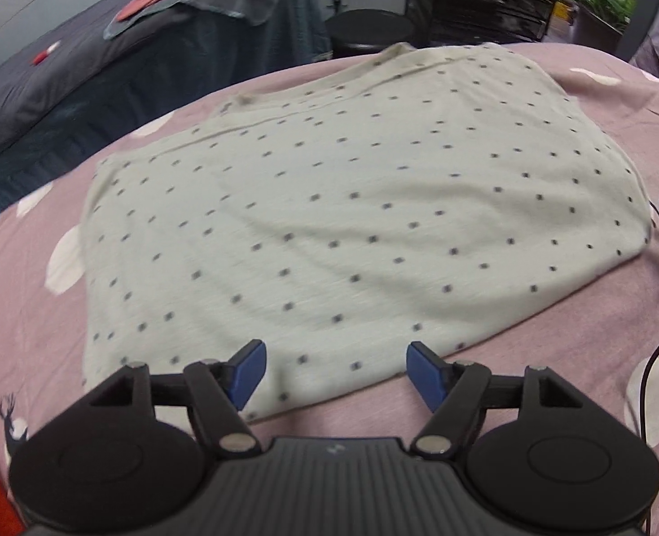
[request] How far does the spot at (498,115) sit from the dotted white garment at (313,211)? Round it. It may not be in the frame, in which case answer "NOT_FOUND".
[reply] 18cm
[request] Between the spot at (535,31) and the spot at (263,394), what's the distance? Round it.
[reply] 98cm
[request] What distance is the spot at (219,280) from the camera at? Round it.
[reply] 20cm
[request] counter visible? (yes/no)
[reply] No
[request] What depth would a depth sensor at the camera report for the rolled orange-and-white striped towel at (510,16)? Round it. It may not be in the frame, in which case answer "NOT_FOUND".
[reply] NOT_FOUND
